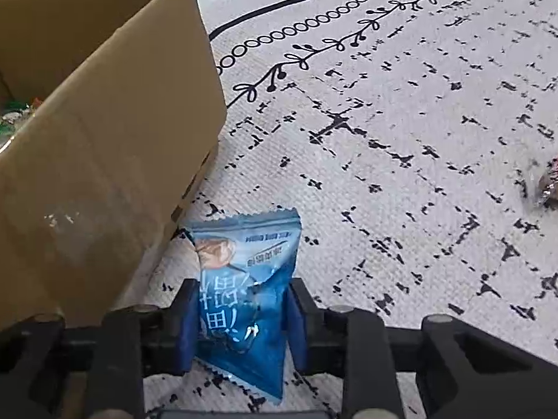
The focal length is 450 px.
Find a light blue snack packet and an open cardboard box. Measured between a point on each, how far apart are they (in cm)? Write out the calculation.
Light blue snack packet: at (246, 293), depth ~ 13.2 cm
Open cardboard box: at (104, 153), depth ~ 12.9 cm
Difference across the image ~ 5.9 cm
Depth difference = 13.2 - 12.9 = 0.3 cm
Distance = sqrt(difference across the image**2 + depth difference**2) = sqrt(5.9**2 + 0.3**2) = 5.9 cm
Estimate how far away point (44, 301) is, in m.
0.11
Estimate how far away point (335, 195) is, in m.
0.19
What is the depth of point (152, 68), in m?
0.14
